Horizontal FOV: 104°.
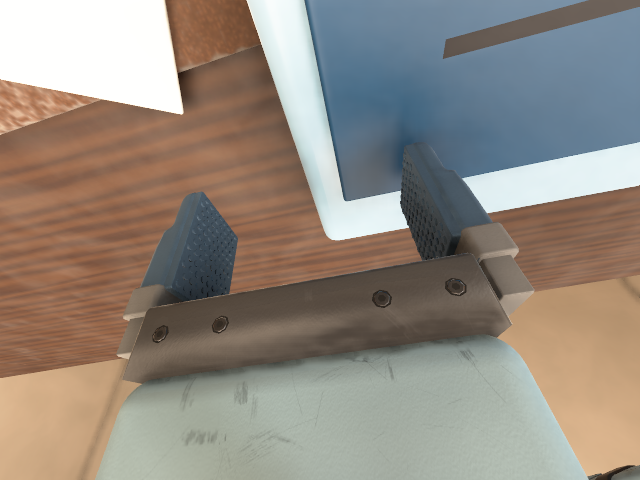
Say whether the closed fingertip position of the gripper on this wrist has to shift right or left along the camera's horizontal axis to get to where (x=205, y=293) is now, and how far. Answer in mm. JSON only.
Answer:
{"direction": "left", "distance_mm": 43}

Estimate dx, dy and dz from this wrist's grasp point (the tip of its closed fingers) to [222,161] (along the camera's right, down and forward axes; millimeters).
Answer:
(-67, -37, 58)

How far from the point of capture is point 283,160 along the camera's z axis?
0.191 meters

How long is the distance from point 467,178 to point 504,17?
0.261 ft

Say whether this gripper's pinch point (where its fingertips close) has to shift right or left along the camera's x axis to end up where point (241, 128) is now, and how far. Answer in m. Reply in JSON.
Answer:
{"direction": "left", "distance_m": 0.047}

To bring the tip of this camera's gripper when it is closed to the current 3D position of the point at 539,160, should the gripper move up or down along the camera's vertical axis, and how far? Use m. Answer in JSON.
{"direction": "up", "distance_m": 0.022}

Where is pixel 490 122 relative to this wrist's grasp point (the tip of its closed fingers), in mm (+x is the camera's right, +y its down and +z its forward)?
(86, -34, -12)

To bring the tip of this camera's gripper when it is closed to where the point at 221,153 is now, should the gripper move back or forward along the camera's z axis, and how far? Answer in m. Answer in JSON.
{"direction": "forward", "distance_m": 0.053}

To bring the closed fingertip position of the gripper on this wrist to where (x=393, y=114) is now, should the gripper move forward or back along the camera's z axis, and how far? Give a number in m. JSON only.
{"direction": "back", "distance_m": 0.018}

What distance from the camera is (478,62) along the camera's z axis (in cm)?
9.7

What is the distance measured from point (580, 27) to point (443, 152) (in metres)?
0.058

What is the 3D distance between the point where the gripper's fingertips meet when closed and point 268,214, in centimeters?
11.3

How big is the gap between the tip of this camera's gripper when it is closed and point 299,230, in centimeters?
12.7

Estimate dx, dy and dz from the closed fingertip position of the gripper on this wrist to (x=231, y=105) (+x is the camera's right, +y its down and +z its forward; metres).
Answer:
(-0.050, -0.063, 0.028)

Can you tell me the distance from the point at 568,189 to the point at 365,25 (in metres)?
0.172

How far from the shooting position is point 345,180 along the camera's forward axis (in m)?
0.140

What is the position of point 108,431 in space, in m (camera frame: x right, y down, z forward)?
(-1.553, 1.407, 1.836)

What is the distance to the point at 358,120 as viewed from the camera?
0.112 meters

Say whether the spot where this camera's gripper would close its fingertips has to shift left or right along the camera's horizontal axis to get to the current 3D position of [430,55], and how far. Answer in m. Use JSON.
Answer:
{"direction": "right", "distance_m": 0.047}

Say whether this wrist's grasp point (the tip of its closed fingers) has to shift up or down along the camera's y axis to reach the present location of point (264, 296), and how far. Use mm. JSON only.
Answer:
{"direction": "down", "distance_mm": 37}
